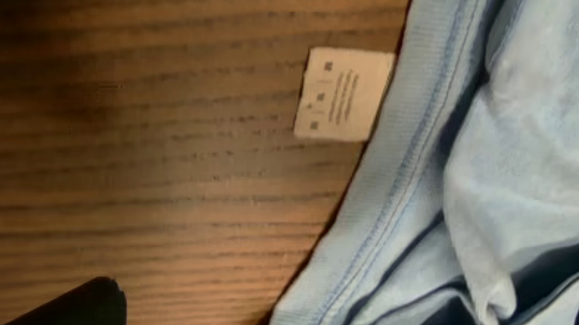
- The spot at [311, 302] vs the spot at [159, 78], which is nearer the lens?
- The spot at [159, 78]
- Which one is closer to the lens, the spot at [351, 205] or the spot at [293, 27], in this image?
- The spot at [293, 27]
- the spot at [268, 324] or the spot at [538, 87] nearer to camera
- The spot at [538, 87]
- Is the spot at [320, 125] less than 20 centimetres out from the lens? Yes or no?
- Yes
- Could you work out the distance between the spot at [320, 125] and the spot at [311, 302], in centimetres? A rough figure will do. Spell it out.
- Seven centimetres
